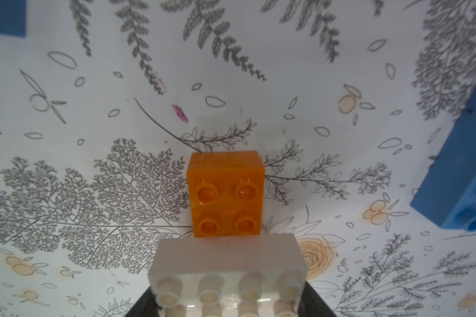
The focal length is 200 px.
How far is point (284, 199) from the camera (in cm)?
10.7
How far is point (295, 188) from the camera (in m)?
0.10
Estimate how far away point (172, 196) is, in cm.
10.3
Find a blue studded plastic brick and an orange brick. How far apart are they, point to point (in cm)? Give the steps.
Blue studded plastic brick: at (461, 196), depth ≈ 9.0 cm
Orange brick: at (226, 175), depth ≈ 7.6 cm
Gap in the image plane ≈ 10.7 cm
Depth gap = 9.0 − 7.6 = 1.4 cm
Distance = √(gap in the image plane² + depth gap²) = √(10.7² + 1.4²) = 10.8 cm
